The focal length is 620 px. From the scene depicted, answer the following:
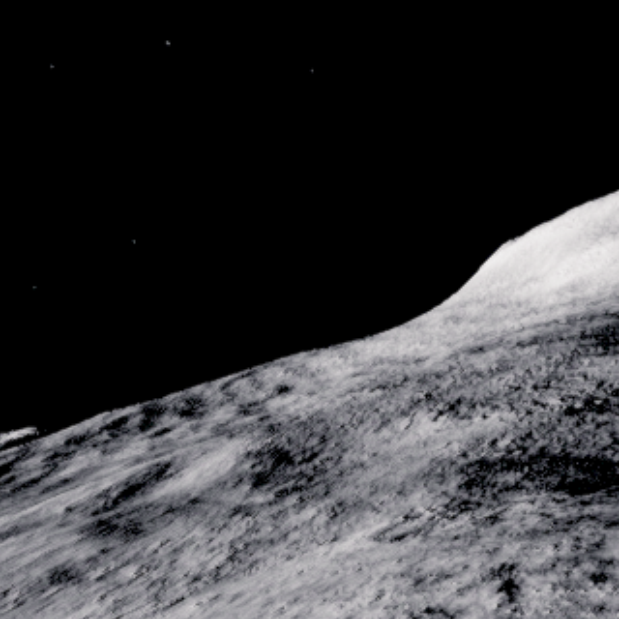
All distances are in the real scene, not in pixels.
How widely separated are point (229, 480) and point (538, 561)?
51.9m

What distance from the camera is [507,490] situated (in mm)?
24536

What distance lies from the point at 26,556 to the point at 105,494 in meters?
26.3

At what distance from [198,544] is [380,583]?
25571mm

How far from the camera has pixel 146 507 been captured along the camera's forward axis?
5618 cm

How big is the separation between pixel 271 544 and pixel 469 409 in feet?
114

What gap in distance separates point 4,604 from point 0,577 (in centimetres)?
967

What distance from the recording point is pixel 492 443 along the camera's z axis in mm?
39835

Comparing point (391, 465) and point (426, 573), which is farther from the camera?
point (391, 465)

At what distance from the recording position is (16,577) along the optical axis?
40.9 meters

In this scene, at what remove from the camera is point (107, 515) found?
59.0 metres

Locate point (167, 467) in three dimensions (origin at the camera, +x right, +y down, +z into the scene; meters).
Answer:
(-18.10, 21.04, 78.86)

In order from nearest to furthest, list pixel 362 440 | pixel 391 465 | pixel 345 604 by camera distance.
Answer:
pixel 345 604, pixel 391 465, pixel 362 440

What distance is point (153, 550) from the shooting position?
3648 centimetres

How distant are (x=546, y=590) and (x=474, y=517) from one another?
13131mm

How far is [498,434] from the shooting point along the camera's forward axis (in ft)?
140

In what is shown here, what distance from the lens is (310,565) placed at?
62.3ft

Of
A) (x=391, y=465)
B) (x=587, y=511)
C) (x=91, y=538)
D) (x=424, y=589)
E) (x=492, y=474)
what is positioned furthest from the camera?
(x=91, y=538)

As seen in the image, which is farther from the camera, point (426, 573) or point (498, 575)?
point (426, 573)

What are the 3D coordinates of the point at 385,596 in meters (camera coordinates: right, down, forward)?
(1.26, 4.80, 9.57)

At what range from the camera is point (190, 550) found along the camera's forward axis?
33179mm

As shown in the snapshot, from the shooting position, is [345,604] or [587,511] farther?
[587,511]

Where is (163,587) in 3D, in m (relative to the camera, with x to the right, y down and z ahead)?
(-6.27, 12.20, 25.81)
